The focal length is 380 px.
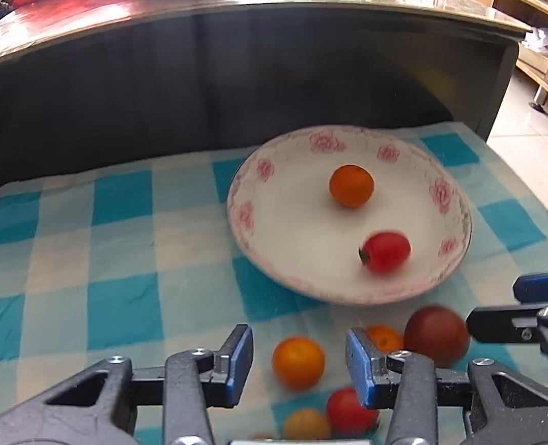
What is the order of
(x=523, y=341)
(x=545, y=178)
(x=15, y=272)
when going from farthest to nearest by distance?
1. (x=545, y=178)
2. (x=15, y=272)
3. (x=523, y=341)

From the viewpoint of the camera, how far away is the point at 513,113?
41.55 inches

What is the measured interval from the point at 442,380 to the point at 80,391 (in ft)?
0.32

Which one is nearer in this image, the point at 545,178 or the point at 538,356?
the point at 538,356

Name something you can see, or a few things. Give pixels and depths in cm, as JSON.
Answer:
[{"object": "red tomato", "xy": [385, 252], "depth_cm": 24.3}, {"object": "yellowish fruit", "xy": [306, 423], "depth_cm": 17.8}, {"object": "dark red round fruit", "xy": [437, 334], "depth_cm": 19.6}, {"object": "cherry tomato", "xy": [349, 411], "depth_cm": 18.0}]

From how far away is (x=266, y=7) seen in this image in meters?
0.26

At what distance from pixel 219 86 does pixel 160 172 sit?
94 mm

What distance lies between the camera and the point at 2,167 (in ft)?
0.99

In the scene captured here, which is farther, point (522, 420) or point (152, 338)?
point (152, 338)

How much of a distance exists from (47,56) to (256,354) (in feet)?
0.89

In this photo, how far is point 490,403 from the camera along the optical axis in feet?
0.21

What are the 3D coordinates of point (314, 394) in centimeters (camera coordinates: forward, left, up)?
(20.7, -2.3, -10.1)

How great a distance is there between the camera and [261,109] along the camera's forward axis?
0.34 metres

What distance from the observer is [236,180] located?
11.23 inches

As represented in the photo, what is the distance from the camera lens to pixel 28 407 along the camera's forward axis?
62mm

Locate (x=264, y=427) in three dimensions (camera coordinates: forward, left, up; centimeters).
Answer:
(19.3, 0.7, -11.6)

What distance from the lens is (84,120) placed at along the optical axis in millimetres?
297

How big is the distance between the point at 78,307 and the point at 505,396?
25.9 cm
